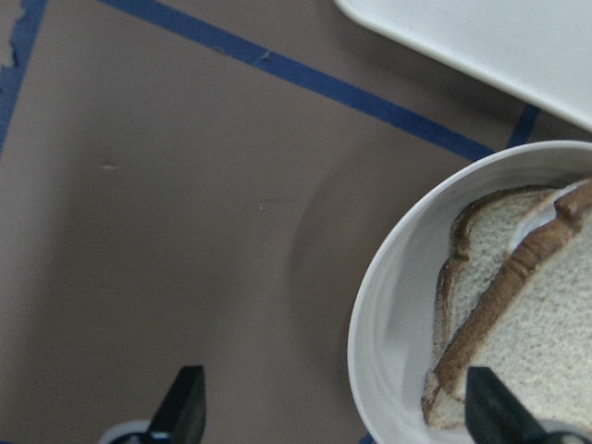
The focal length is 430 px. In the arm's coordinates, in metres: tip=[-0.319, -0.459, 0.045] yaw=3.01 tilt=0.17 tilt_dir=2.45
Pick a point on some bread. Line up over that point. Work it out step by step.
Bread: at (527, 330)
Going straight down, the gripper lands at: (302, 302)
Error right in the picture ≈ 0.109 m
Error up in the picture ≈ -0.011 m
Picture right, in the arm's axes = (cos(yaw), sin(yaw)) = (cos(3.01), sin(3.01)) = (-0.991, 0.131)
Picture up, in the arm's axes = (-sin(yaw), cos(yaw)) = (-0.131, -0.991)
Move = error right × picture right + error up × picture up = 0.109 × (-0.991, 0.131) + (-0.011) × (-0.131, -0.991) = (-0.107, 0.025) m
New position = tip + move = (-0.319, -0.459) + (-0.107, 0.025) = (-0.426, -0.434) m
Length of the move = √((-0.107)² + 0.025²) = 0.110 m
Already lined up (within 0.02 m)? 0.110 ≥ 0.02, so no
